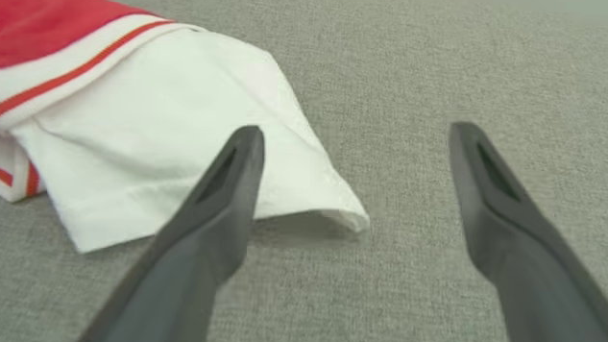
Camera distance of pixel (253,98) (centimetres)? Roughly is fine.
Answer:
The range from the camera to pixel (253,98) is 19 centimetres.
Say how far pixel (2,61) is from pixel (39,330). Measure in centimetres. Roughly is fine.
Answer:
Pixel (39,330) lies at a distance from pixel (2,61) of about 9 centimetres.
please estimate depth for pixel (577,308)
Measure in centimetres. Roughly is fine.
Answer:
From the look of it, pixel (577,308) is 7 centimetres from the camera.
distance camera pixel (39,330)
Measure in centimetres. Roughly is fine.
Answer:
From the lens, pixel (39,330) is about 15 centimetres away.
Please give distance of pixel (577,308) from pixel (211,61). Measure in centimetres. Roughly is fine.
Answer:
Pixel (577,308) and pixel (211,61) are 15 centimetres apart.
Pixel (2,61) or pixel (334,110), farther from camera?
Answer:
Of pixel (2,61) and pixel (334,110), the camera is farther from pixel (334,110).
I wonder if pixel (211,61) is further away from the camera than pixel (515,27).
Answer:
no
